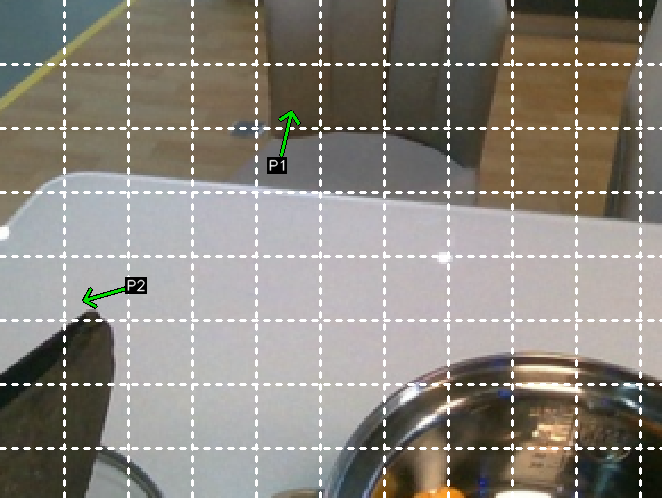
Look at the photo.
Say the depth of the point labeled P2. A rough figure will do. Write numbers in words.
Sixty-seven centimetres.
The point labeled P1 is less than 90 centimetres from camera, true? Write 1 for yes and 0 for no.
0
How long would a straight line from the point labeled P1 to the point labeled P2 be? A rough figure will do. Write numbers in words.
Ninety-four centimetres.
